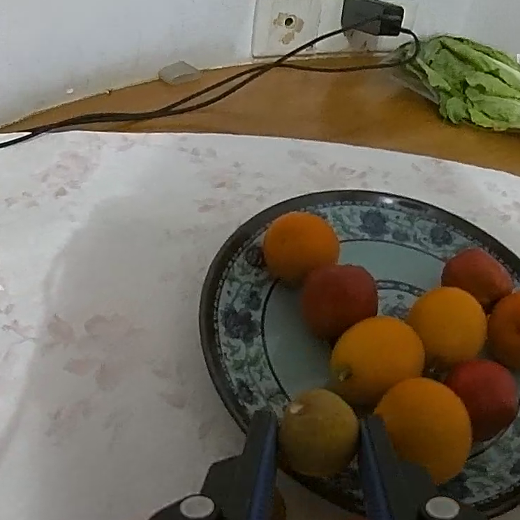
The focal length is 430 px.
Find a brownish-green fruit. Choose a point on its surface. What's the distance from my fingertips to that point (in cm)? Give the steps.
Where the fingertips would meet: pixel (313, 427), depth ≈ 13.1 cm
Brownish-green fruit: pixel (319, 430), depth ≈ 11.3 cm
Forward = object depth - fingertip depth = 11.3 - 13.1 = -1.8 cm
Right of the fingertips ≈ 0.2 cm
Down from the fingertips ≈ -0.4 cm
Straight-line distance = √(forward² + right² + down²) = √((-1.8)² + 0.2² + (-0.4)²) = 1.9 cm
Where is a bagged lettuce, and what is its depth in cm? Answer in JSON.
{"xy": [484, 83], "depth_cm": 38.6}
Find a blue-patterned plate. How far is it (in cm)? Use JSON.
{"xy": [232, 320], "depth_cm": 16.9}
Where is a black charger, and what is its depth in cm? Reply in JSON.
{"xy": [377, 17], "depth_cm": 38.2}
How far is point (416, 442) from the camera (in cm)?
12.6
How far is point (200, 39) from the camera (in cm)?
36.2
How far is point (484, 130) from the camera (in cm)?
40.7
